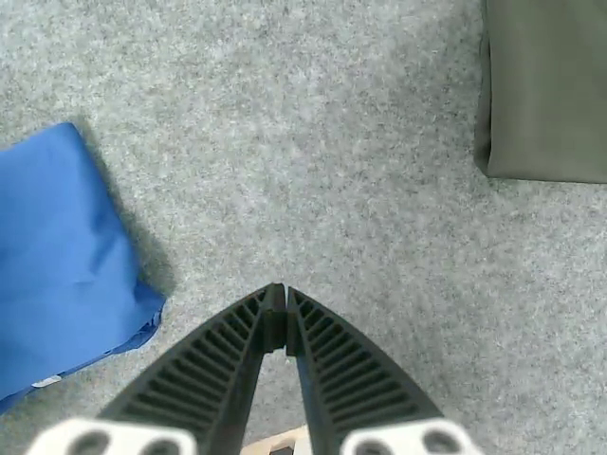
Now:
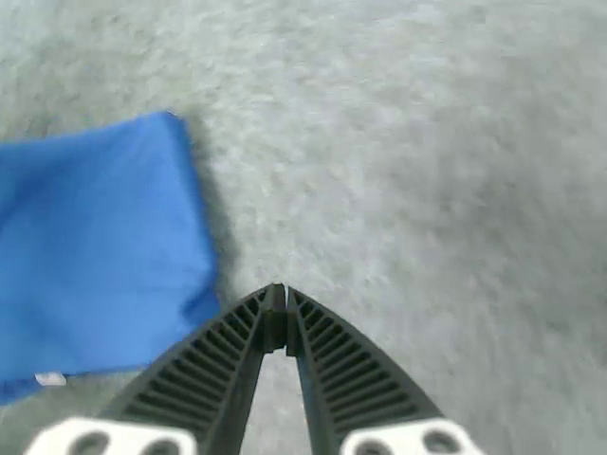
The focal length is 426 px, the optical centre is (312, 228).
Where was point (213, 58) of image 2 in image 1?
[37, 62]
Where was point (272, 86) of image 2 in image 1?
[100, 67]
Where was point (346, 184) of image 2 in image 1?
[202, 132]
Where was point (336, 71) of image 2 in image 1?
[152, 29]
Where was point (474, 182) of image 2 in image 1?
[313, 85]
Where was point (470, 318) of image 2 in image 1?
[352, 209]
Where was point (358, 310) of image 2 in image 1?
[255, 240]
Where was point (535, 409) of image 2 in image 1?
[433, 263]
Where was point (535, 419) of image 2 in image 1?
[436, 272]
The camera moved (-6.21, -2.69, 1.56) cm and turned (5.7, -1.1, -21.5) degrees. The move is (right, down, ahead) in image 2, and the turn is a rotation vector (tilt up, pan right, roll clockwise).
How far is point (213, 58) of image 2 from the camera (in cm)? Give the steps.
Match in image 1: (37, 62)
Lens distortion: small
Corrected for the turn = (37, 62) rotated by (-5.7, 1.1, 21.5) degrees = (127, 28)
Shift in x = 127 - 213 = -86 px
Pixels from centre = 127 - 312 = -185 px
Depth = (focal length · move right - pixels from centre · move ahead) / shift = (426 · (-6.21) - (-185) · 1.56) / (-86) = (-2645.46 - (-288.6)) / (-86) = -2356.86 / (-86) = 27.4 cm
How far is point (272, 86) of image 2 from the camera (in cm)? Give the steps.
Match in image 1: (100, 67)
Lens distortion: small
Corrected for the turn = (100, 67) rotated by (-5.7, 1.1, 21.5) degrees = (180, 53)
Shift in x = 180 - 272 = -92 px
Pixels from centre = 180 - 312 = -132 px
Depth = (focal length · move right - pixels from centre · move ahead) / shift = (426 · (-6.21) - (-132) · 1.56) / (-92) = (-2645.46 - (-205.92)) / (-92) = -2439.54 / (-92) = 26.5 cm
